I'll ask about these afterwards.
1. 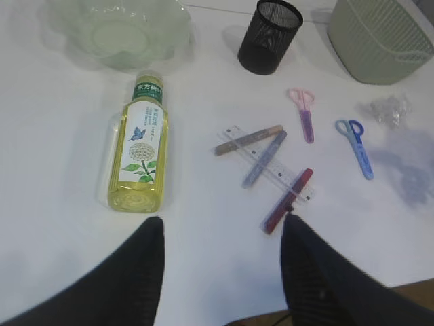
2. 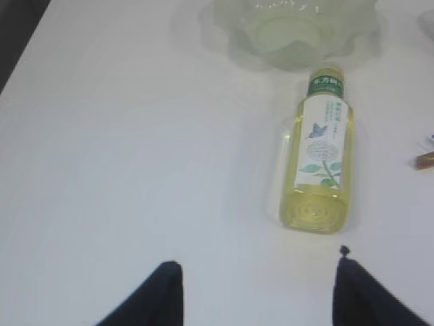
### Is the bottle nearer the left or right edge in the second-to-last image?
left

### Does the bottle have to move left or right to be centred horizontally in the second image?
left

